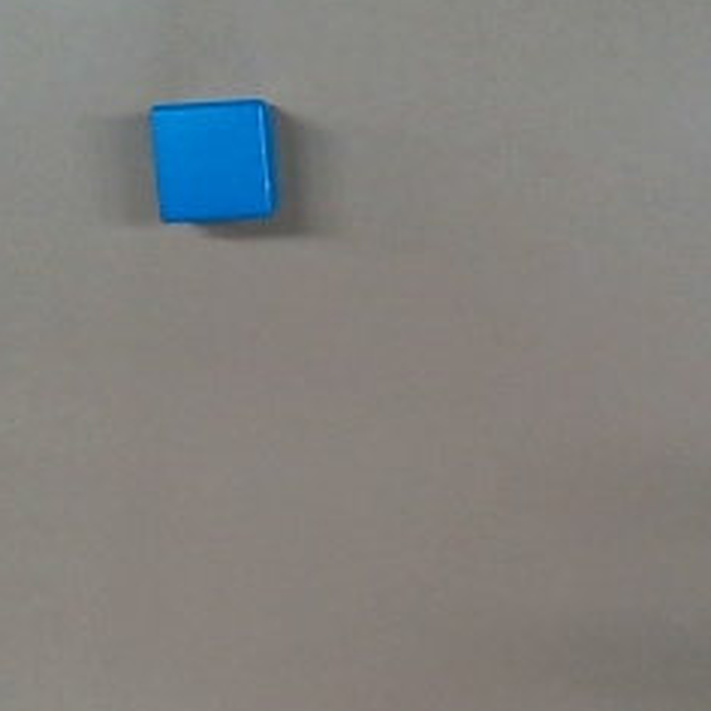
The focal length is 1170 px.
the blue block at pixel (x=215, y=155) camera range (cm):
50.6
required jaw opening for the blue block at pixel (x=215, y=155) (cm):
5.3
